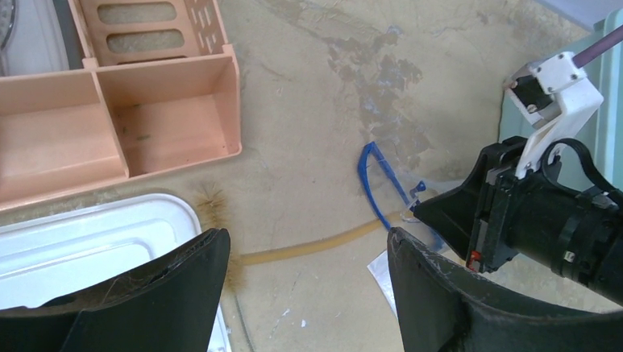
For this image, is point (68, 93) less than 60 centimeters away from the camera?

yes

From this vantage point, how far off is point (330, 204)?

0.352 meters

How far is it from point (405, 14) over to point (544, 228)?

0.299 meters

